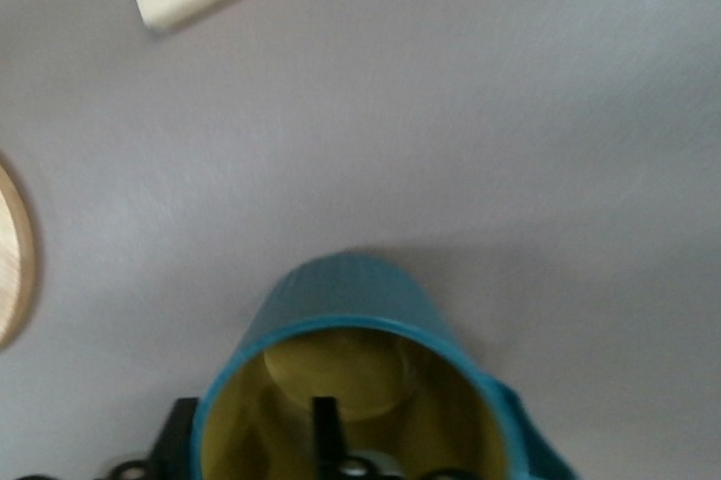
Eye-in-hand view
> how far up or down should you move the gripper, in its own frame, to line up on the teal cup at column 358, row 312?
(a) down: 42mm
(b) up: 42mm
b
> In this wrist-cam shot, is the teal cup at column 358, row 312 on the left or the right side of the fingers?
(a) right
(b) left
a
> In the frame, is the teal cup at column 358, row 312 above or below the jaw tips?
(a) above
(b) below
a
